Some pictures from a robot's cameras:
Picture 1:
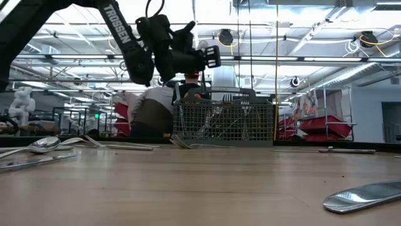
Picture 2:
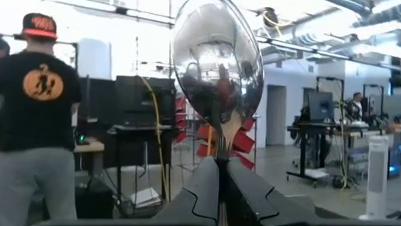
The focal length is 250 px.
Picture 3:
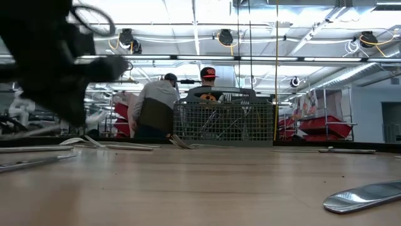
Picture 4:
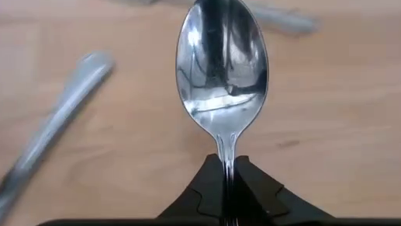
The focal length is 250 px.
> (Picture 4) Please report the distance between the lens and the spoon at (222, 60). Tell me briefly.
I'd estimate 0.10m.
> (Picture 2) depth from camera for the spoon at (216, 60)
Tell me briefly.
It's roughly 0.10m from the lens.
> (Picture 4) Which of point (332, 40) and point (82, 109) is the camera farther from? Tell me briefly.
Probably point (332, 40).
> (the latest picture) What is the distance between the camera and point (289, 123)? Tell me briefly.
Around 0.17m.
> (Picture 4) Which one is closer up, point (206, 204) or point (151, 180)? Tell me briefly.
Point (206, 204) sits closer.
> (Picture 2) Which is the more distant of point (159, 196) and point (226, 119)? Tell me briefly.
My answer is point (159, 196).
